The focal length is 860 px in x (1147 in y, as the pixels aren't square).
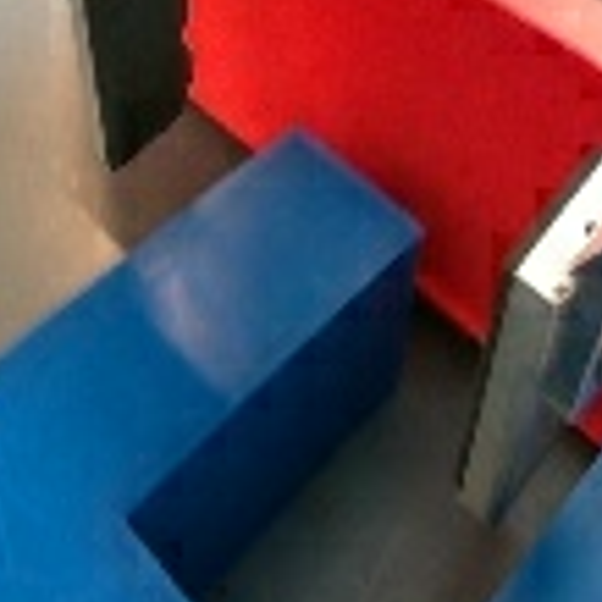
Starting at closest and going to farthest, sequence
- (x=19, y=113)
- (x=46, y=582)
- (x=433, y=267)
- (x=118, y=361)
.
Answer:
(x=46, y=582) → (x=118, y=361) → (x=433, y=267) → (x=19, y=113)

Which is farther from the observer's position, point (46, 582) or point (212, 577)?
point (212, 577)

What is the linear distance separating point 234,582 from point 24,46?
0.13 meters

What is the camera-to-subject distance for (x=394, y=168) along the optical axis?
0.17 m

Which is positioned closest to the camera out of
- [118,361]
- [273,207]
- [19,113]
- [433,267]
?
[118,361]

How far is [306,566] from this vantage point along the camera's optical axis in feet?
0.48

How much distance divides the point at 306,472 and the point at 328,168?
0.04 meters

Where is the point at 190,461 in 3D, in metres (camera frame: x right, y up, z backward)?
(-0.016, -0.017, -0.120)

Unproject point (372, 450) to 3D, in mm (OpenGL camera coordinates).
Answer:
(13, -21, -160)

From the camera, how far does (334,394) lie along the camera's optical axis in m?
0.15

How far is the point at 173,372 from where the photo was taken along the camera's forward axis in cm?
12.7

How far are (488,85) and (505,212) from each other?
17mm

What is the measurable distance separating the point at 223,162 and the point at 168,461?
95 millimetres

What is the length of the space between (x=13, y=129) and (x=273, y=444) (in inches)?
4.15

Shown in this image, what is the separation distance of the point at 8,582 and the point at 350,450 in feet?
0.24

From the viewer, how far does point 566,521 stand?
117mm

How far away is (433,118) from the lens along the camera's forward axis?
0.526 ft

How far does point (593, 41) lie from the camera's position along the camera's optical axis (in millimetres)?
137

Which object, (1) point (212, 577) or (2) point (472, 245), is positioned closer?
(1) point (212, 577)

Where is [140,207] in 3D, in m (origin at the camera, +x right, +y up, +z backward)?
(-0.036, 0.015, -0.194)

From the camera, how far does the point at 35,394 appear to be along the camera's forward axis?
0.12 m

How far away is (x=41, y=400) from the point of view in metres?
0.12

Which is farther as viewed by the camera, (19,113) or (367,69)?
(19,113)
